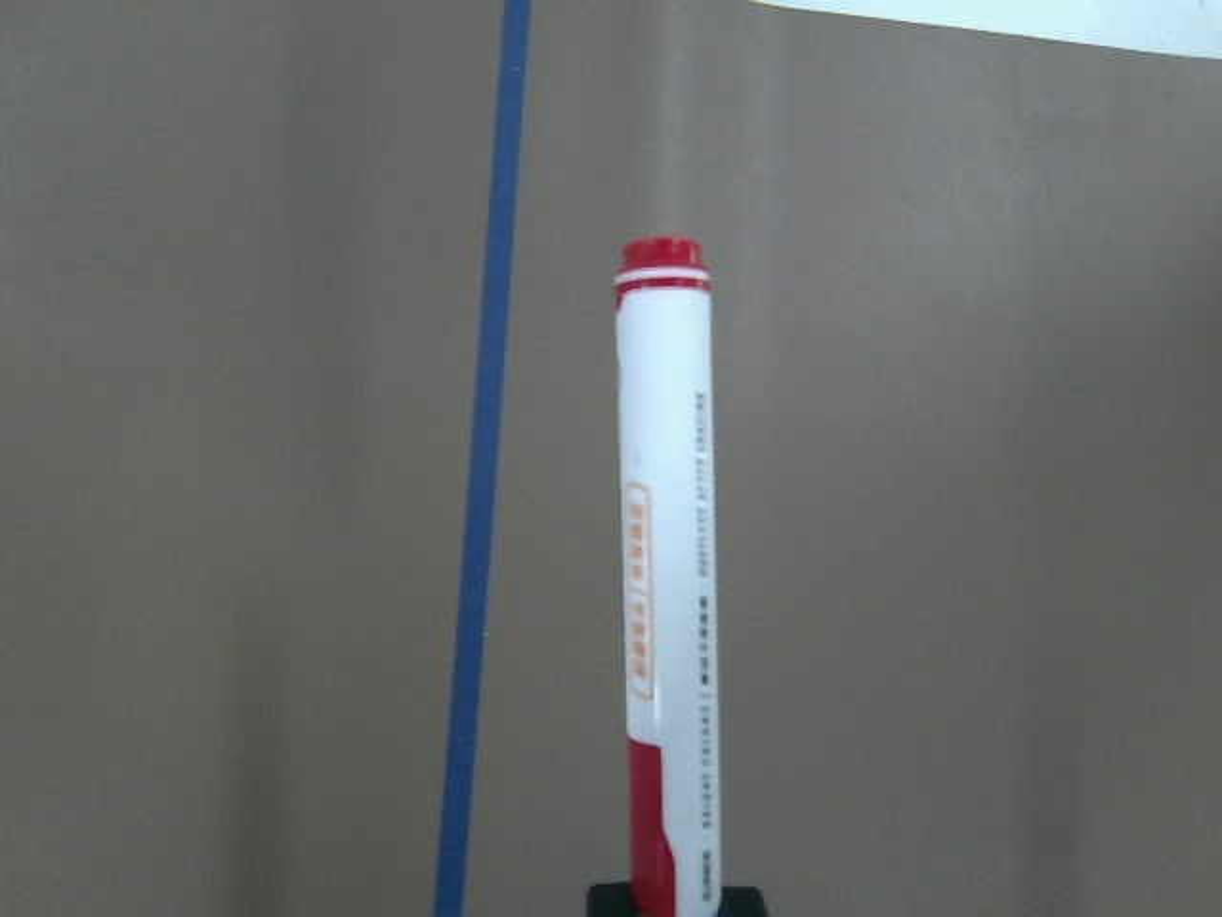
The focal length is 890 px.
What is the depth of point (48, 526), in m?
0.322
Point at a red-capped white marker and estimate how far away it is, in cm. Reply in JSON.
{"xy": [663, 323], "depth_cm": 14.1}
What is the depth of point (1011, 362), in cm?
36.4
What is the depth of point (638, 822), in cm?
14.6
